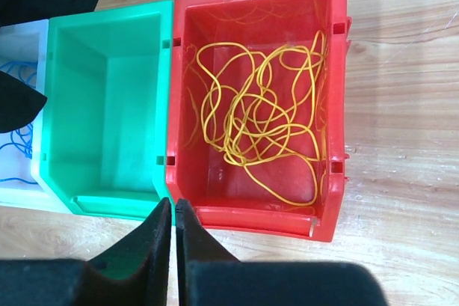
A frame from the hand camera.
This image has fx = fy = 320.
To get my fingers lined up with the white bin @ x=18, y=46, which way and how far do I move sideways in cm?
16.2 cm left.
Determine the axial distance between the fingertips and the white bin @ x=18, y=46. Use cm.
20.9 cm.
